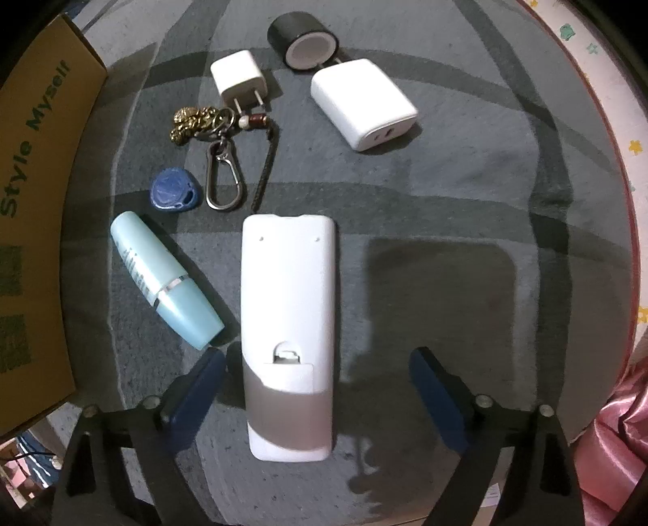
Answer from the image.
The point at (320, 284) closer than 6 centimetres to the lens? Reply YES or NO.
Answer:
NO
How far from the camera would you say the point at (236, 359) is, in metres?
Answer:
0.121 metres
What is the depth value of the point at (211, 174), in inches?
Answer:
4.7 inches
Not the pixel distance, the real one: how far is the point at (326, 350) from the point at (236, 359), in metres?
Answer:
0.048 metres
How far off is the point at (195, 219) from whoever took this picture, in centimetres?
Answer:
11.9 centimetres
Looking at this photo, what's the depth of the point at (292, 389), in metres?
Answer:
0.110 metres
